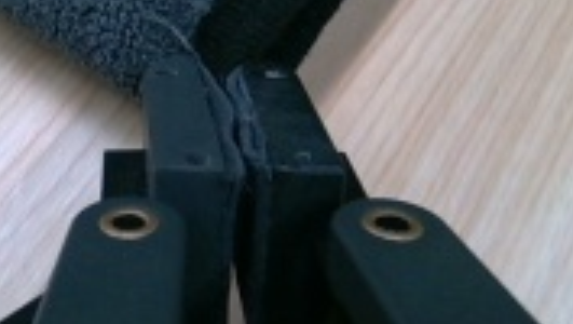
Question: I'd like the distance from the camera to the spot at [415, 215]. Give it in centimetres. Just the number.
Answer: 7.6

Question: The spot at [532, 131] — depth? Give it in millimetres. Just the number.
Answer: 129

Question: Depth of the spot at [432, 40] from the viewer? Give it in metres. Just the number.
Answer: 0.132

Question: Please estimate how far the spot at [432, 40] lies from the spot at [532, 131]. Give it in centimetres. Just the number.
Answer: 2.3

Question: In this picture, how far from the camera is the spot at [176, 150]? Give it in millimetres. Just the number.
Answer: 78

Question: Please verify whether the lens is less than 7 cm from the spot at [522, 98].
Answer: No

